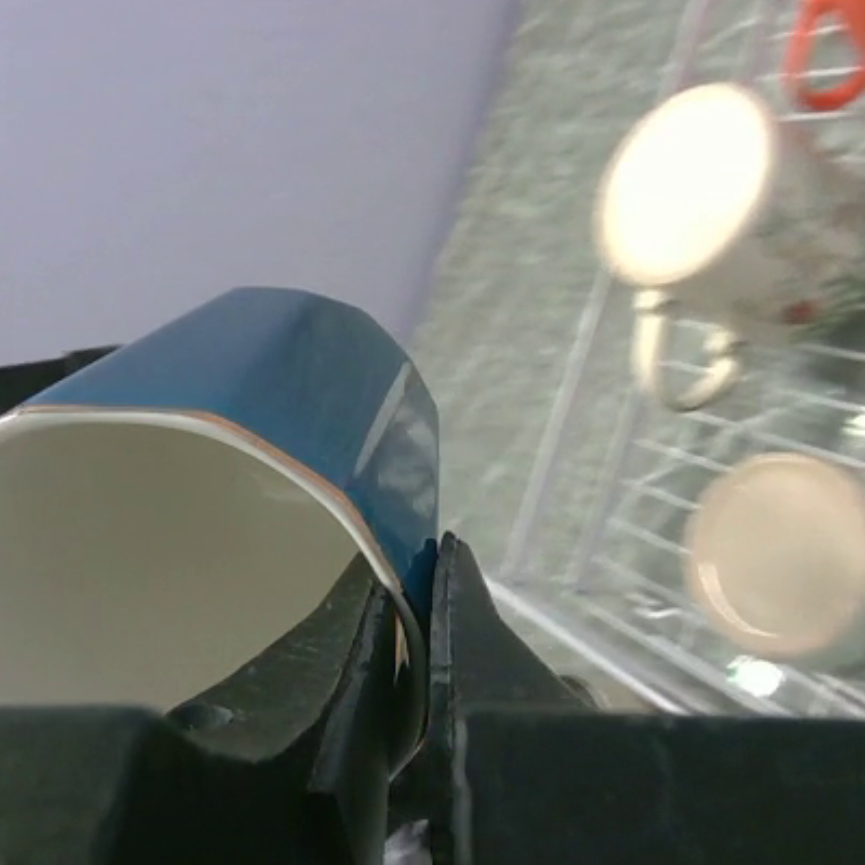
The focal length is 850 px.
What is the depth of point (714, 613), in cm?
31.5
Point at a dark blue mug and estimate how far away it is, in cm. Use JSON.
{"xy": [115, 543], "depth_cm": 15.5}
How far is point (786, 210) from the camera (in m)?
0.381
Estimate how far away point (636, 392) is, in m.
0.609
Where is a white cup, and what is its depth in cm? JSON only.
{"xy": [740, 230], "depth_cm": 37.8}
